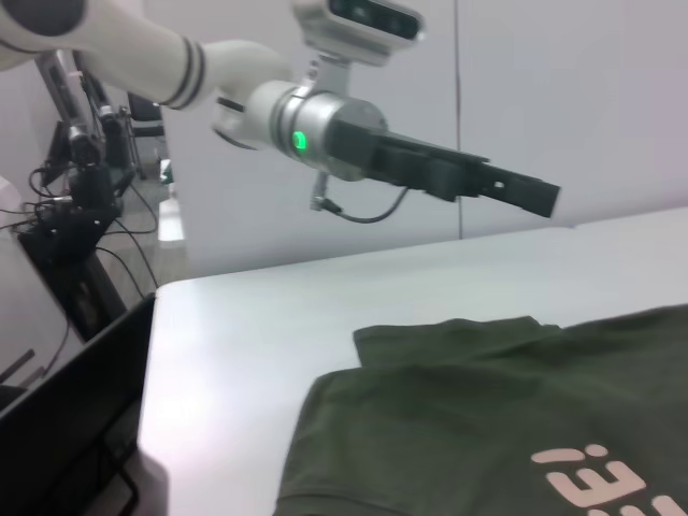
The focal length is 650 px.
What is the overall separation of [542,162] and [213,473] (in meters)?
0.664

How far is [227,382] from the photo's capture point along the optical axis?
599 mm

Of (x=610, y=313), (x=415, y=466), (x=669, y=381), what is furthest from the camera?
(x=610, y=313)

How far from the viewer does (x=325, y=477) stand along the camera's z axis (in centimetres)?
44.2

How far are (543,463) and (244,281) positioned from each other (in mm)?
505

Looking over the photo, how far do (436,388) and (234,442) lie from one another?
0.169 metres

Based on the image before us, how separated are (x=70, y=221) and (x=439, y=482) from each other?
1.411 m

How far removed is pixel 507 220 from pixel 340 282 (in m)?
0.296

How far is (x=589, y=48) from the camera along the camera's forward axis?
885 mm

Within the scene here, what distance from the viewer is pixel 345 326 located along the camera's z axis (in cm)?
69.4

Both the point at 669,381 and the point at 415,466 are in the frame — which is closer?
the point at 415,466

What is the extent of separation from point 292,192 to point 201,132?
0.143 m

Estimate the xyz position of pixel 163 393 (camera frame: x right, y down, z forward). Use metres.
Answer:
(-0.167, 0.119, 0.585)

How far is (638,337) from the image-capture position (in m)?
0.613

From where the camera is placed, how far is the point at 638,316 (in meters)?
0.646

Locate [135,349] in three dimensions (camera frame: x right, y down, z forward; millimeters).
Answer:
(-257, 107, 784)

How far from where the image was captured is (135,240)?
75.40 inches

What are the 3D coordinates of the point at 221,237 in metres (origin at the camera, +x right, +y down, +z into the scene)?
(-0.178, -0.033, 0.901)

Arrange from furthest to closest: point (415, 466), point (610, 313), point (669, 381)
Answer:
point (610, 313) > point (669, 381) > point (415, 466)

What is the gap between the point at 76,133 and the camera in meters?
1.560

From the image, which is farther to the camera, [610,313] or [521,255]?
[521,255]

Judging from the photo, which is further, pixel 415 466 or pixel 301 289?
pixel 301 289

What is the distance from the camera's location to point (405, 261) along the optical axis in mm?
885
